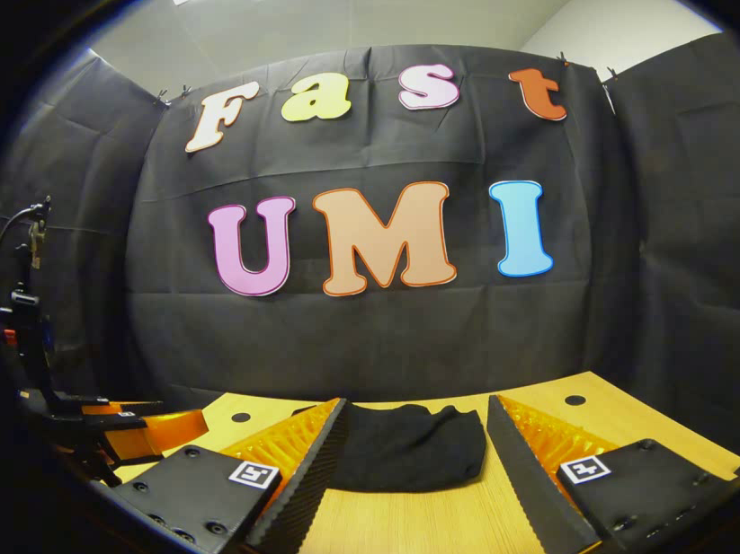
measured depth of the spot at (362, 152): 76.5 cm
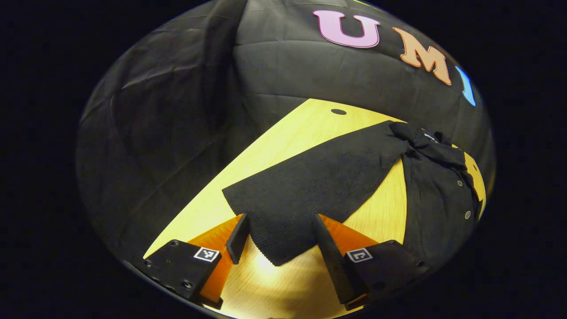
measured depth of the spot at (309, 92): 55.7 cm
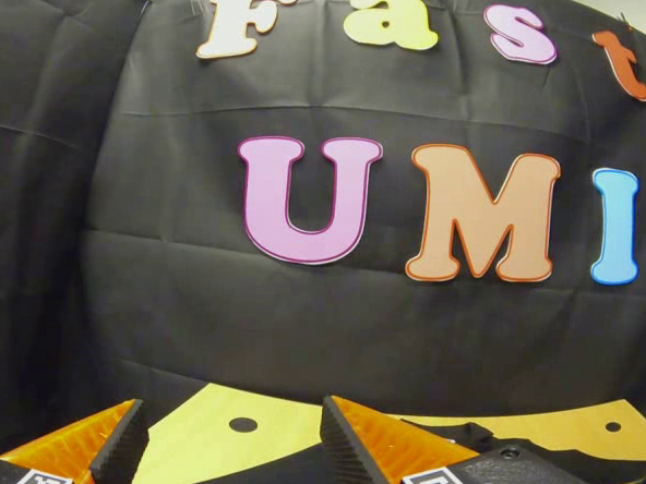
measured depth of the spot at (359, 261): 68.8 cm
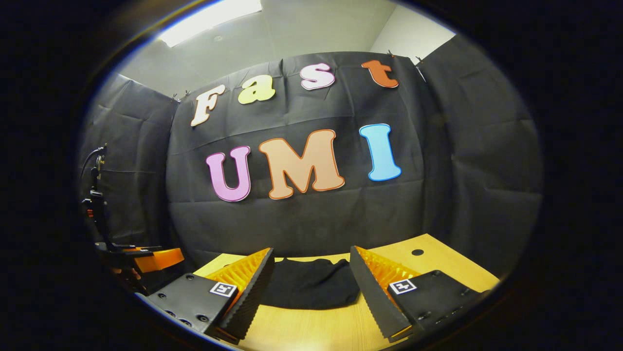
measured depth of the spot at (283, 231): 73.6 cm
